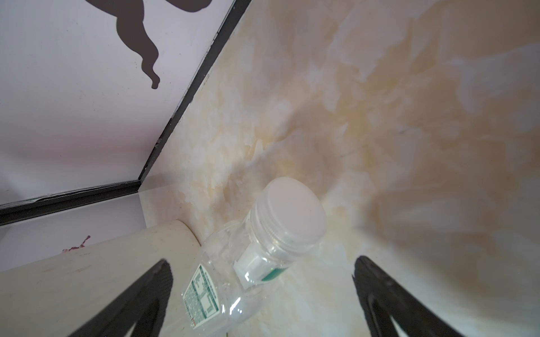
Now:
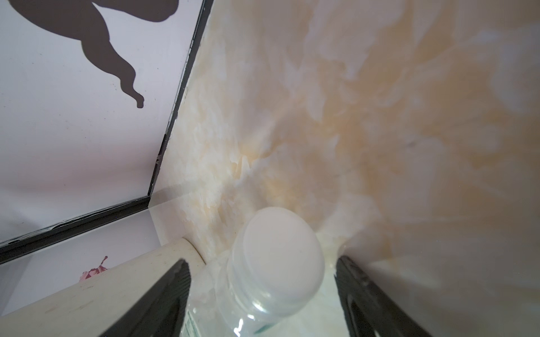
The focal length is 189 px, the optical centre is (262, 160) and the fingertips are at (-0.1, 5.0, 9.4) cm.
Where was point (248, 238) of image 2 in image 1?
[272, 195]
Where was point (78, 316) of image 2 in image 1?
[77, 278]
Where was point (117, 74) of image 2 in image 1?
[141, 53]
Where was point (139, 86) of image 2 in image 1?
[158, 67]
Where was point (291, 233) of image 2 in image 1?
[303, 196]
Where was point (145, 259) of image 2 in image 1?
[141, 234]
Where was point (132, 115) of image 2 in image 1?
[145, 95]
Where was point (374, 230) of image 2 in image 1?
[367, 199]
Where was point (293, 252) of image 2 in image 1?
[307, 209]
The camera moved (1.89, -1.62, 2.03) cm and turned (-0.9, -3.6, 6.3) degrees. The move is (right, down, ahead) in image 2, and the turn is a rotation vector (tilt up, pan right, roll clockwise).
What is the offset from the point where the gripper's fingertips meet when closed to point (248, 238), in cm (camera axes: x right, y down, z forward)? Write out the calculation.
Same point in image 1: (272, 195)
Lens distortion: small
Without the rotation = (272, 195) rotated by (0.9, 3.6, -6.3) degrees = (288, 190)
Shift in y = 190 - 238 = -48 px
Pixels from centre = 190 - 160 = 30 px
Depth = (focal length * move down - pixels from centre * move ahead) / shift = (189 * (-1.62) - 30 * 2.03) / (-48) = (-306.18 - 60.9) / (-48) = -367.08 / (-48) = 7.6 cm
Right of the camera ≈ -0.6 cm
Down from the camera ≈ 3.0 cm
From the fingertips = (right, down, depth) - fingertips = (-0.6, 3.0, 7.6) - (-0.1, 5.0, 9.4) = (-0.5, -2.0, -1.8) cm
Would the fingertips close on that exact spot? no
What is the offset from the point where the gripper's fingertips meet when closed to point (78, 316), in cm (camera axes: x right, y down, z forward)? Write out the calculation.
Same point in image 1: (77, 278)
Lens distortion: small
Without the rotation = (77, 278) rotated by (0.9, 3.6, -6.3) degrees = (113, 285)
Shift in x = 113 - 78 = 35 px
Pixels from centre = 113 - 262 = -149 px
Depth = (focal length * move right - pixels from centre * move ahead) / shift = (189 * 1.89 - (-149) * 2.03) / 35 = (357.21 - (-302.47)) / 35 = 659.68 / 35 = 18.8 cm
Right of the camera ≈ -18.3 cm
Down from the camera ≈ 14.7 cm
From the fingertips = (right, down, depth) - fingertips = (-18.3, 14.7, 18.8) - (-0.1, 5.0, 9.4) = (-18.2, 9.7, 9.4) cm
Would the fingertips close on that exact spot? no
